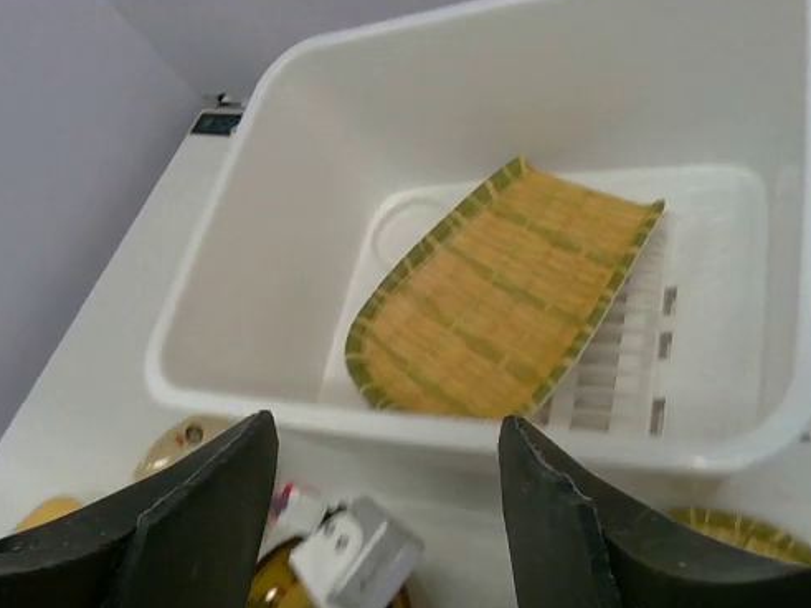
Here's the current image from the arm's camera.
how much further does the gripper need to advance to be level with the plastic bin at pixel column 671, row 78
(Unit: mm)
Approximately 298 millimeters.
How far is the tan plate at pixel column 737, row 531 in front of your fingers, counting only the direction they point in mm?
Approximately 66 millimeters.
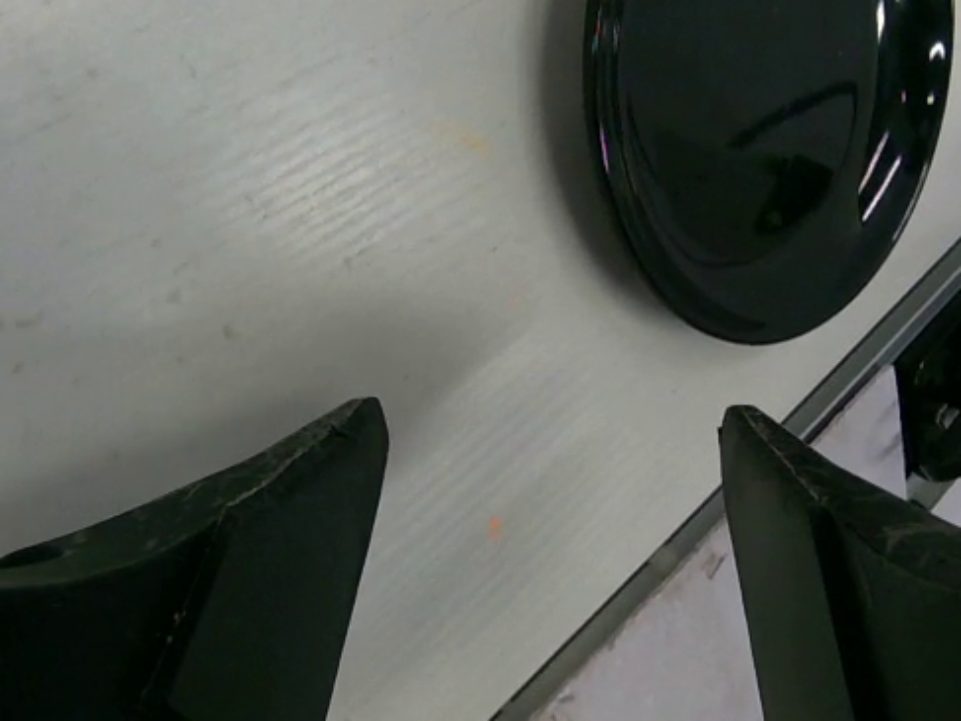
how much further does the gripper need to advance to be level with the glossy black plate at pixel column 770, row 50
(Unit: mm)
Approximately 114 millimeters.
